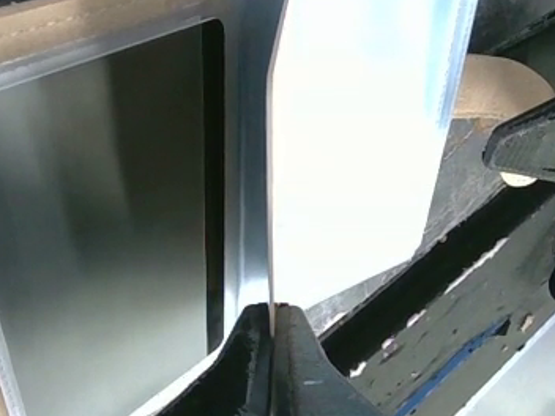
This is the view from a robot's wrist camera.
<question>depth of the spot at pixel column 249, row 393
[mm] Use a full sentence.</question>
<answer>Along the camera's viewing axis, the spot at pixel column 249, row 393 is 93 millimeters out.</answer>
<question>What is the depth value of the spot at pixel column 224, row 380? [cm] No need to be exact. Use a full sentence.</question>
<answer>From where the picture was taken, the spot at pixel column 224, row 380 is about 10 centimeters away.</answer>
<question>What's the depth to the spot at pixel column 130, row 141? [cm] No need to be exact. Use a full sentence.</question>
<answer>The estimated depth of the spot at pixel column 130, row 141 from the camera is 13 centimeters.</answer>
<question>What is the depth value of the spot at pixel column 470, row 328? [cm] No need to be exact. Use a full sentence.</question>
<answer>The range from the camera to the spot at pixel column 470, row 328 is 32 centimeters.</answer>
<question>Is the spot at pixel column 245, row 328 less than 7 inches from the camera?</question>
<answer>yes</answer>
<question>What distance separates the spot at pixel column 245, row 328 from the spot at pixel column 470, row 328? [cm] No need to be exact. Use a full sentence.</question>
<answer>The spot at pixel column 470, row 328 lies at a distance from the spot at pixel column 245, row 328 of about 22 centimeters.</answer>
